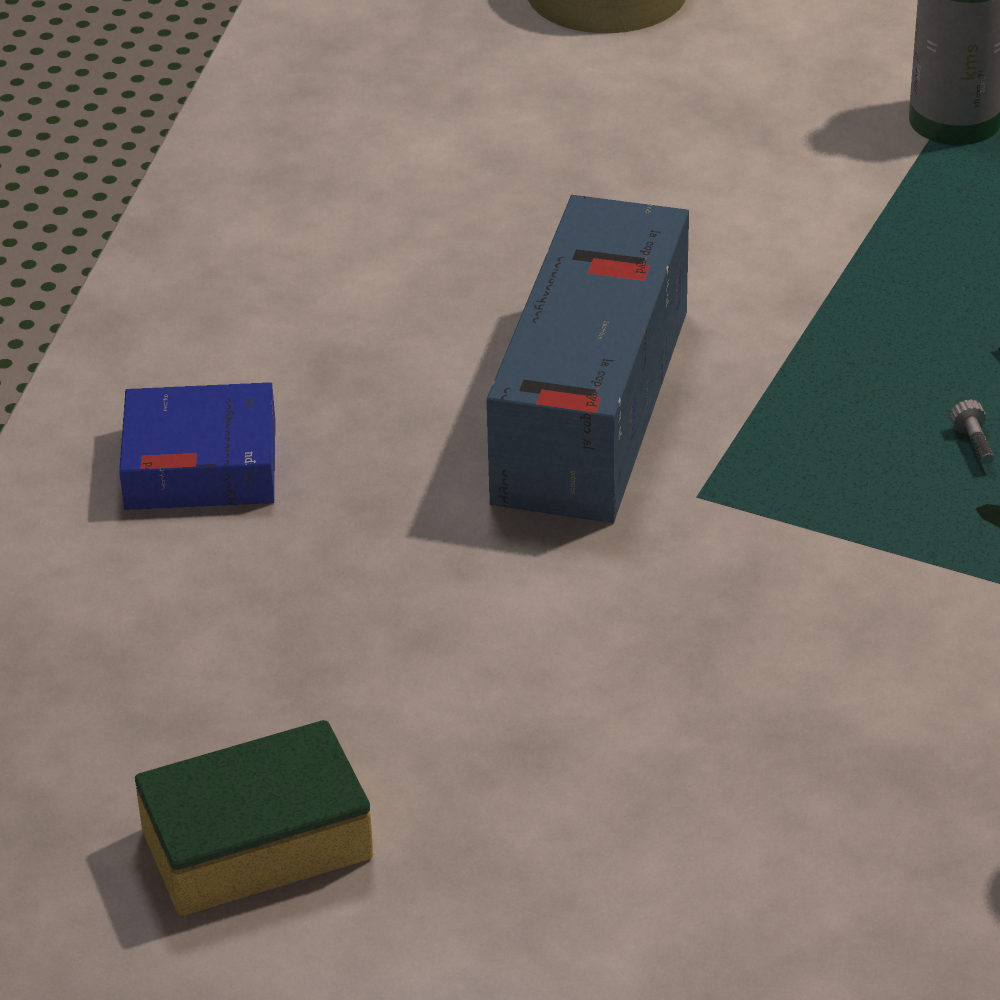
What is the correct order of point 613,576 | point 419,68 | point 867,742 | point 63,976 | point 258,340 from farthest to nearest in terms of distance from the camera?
1. point 419,68
2. point 258,340
3. point 613,576
4. point 867,742
5. point 63,976

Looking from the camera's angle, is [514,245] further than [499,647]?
Yes

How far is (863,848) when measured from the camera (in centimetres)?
149.8

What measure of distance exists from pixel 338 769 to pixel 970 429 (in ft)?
1.47

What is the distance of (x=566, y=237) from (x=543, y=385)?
13.8 centimetres

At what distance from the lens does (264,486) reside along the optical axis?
1697mm

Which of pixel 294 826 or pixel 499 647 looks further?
pixel 499 647

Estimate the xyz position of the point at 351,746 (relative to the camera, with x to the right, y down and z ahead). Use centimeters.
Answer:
(-7.6, 12.6, 155.9)

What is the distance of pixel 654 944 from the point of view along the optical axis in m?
1.45

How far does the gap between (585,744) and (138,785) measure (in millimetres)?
231

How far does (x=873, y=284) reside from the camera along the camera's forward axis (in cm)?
185.0

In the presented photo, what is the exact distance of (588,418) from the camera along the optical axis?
1.64 meters

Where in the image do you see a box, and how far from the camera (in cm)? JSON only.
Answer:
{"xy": [588, 359], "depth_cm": 167.5}

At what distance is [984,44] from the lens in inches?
75.42

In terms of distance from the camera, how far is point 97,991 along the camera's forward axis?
1.44 m

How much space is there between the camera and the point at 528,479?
1681 millimetres

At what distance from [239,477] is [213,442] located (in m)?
0.03

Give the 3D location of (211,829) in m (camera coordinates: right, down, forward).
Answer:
(-0.138, 0.158, 1.463)
